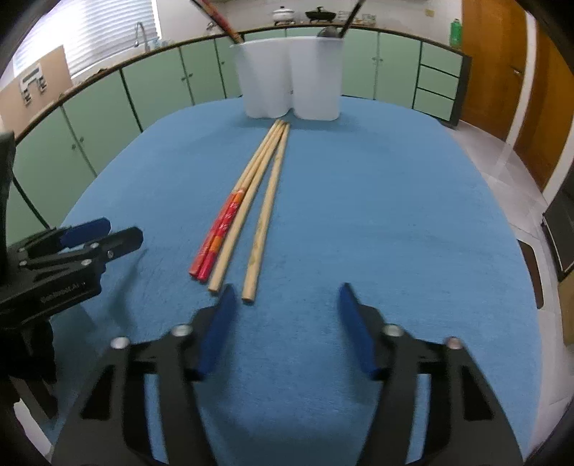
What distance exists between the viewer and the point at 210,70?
1358 mm

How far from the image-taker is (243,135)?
0.846ft

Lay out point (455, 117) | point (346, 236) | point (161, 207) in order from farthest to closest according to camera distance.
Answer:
point (455, 117)
point (161, 207)
point (346, 236)

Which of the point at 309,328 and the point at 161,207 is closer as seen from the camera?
the point at 309,328

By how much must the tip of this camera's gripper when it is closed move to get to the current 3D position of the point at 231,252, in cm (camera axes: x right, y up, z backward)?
(-3.9, 2.5, -1.9)

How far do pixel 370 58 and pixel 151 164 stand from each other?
1.932 metres

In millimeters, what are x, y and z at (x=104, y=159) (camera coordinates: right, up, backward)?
(-1083, 448, -910)

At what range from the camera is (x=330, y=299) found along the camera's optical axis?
0.403 feet

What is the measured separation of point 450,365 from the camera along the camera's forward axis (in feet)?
0.161

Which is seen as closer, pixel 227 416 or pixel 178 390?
pixel 178 390

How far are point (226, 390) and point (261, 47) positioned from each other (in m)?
0.331

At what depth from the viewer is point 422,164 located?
0.663 feet

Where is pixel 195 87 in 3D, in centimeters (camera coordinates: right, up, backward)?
(-70.6, 112.6, -130.0)

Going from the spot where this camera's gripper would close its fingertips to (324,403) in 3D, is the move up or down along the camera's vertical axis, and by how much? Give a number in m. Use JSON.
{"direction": "down", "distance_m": 0.049}

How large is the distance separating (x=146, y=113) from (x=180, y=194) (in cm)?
139.9

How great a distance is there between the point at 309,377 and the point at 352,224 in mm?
107

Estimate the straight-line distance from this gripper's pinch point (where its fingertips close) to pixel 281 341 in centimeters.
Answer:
3.0

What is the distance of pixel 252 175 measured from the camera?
19.5 centimetres

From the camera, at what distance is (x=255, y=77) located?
9.31 inches

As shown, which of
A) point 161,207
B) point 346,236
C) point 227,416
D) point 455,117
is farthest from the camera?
point 455,117

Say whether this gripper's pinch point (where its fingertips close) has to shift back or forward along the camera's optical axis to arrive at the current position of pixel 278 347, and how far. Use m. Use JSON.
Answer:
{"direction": "back", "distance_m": 0.022}

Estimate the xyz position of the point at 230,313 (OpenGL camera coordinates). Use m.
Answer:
(-0.029, -0.040, -0.106)

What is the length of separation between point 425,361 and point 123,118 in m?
1.548

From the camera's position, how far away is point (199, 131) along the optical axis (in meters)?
0.287

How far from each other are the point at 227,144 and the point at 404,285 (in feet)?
0.781

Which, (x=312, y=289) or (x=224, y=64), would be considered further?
(x=224, y=64)

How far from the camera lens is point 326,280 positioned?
0.130 meters
